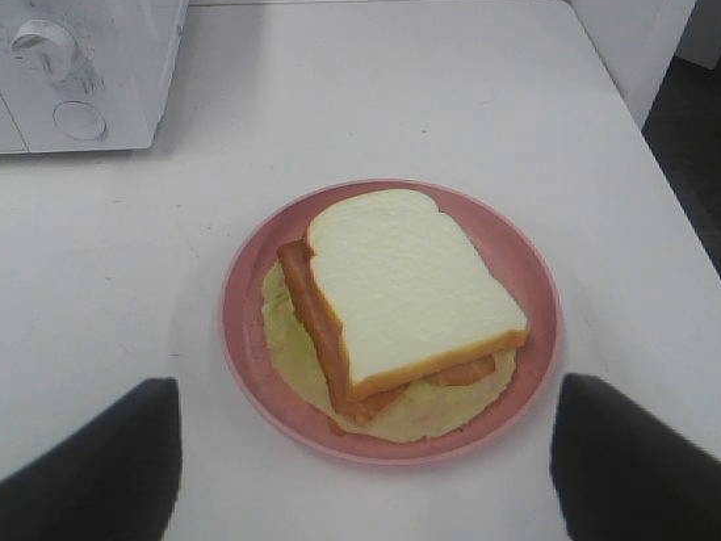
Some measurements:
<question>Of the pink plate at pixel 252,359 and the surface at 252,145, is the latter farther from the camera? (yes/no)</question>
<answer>yes</answer>
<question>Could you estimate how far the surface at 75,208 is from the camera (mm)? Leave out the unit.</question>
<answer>495</answer>
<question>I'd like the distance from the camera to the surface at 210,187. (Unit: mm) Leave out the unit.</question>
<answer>511</answer>
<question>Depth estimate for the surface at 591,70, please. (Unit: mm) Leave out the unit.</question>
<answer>616</answer>
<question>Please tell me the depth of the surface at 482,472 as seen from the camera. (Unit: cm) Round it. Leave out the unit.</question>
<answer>36</answer>
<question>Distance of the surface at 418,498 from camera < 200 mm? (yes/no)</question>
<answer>no</answer>
